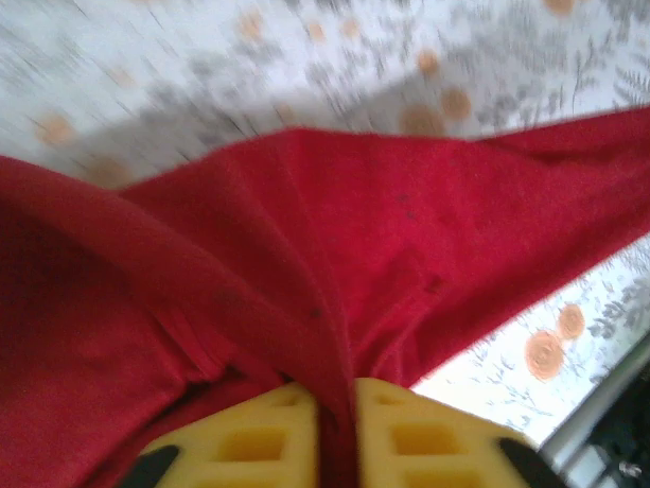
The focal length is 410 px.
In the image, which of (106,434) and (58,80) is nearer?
(106,434)

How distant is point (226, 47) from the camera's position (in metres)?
0.269

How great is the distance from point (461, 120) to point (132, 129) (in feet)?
0.782

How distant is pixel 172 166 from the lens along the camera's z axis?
0.248 meters

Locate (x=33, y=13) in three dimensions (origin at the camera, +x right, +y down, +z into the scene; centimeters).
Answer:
(-16.4, -13.0, 23.4)

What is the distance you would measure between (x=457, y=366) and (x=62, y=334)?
0.800ft

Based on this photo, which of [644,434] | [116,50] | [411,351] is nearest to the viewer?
[411,351]

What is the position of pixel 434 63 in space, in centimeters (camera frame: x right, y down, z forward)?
(8.6, -14.2, 32.3)

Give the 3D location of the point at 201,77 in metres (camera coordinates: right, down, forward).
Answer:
(-0.078, -0.105, 0.261)

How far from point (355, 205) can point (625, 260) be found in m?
0.309

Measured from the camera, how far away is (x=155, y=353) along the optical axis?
167 millimetres

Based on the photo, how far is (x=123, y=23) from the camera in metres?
0.249

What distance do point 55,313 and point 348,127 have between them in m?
0.209

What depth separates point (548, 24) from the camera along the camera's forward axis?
0.373m

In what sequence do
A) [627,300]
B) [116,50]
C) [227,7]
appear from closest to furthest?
[116,50] → [227,7] → [627,300]

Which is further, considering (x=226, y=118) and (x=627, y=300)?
(x=627, y=300)

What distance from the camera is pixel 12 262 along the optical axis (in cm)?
16.4

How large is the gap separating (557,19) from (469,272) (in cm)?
30.9

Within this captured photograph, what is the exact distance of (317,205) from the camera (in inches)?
7.57

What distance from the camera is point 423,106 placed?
1.030 feet

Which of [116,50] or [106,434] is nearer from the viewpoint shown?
[106,434]

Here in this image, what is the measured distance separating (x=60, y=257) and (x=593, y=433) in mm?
386

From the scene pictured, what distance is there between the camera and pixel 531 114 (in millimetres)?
351
